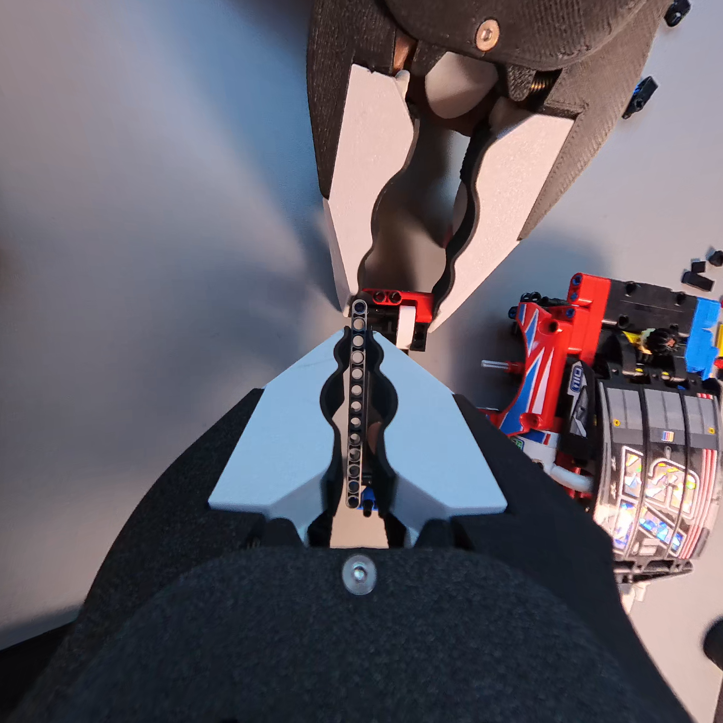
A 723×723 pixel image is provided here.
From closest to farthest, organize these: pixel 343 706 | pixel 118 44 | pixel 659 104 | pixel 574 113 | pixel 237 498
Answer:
pixel 343 706 < pixel 237 498 < pixel 574 113 < pixel 118 44 < pixel 659 104

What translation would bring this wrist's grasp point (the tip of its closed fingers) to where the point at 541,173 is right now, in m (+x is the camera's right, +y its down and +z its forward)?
(0.064, -0.053, -0.045)

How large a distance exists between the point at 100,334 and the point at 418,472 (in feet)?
0.566

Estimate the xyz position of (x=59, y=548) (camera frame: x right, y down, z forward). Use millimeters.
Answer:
(-162, 100, 162)

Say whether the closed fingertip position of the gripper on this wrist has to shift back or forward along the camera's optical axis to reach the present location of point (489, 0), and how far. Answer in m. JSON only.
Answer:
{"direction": "back", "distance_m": 0.074}

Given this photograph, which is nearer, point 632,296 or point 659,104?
point 632,296

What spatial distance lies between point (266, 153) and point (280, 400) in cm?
13.8

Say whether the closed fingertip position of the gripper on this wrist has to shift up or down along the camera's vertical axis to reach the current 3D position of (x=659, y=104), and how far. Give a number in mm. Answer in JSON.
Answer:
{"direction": "up", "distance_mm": 148}

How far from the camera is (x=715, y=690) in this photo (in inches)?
10.85

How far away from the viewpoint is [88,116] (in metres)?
0.141

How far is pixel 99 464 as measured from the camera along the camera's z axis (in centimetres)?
16.1

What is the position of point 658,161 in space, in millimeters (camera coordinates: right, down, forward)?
(193, -130, 197)

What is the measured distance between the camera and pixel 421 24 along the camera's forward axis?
82mm

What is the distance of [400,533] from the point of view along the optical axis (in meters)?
0.190

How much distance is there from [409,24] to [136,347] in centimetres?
17.2

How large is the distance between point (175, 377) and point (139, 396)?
2.1cm

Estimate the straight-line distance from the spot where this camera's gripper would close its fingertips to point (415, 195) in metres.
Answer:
0.088

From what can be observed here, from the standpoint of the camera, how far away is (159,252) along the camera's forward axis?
0.505ft

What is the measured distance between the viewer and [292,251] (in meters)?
0.165

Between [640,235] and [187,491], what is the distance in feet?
0.935

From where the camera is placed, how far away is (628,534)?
0.140m

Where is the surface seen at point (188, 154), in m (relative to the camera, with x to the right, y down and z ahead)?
(-0.086, -0.103, 0.151)

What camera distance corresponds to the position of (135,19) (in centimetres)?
14.0

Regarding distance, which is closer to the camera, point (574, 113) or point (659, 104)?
point (574, 113)

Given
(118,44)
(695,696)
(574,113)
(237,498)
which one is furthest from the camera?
(695,696)

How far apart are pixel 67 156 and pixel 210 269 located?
0.078 meters

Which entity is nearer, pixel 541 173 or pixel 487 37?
pixel 487 37
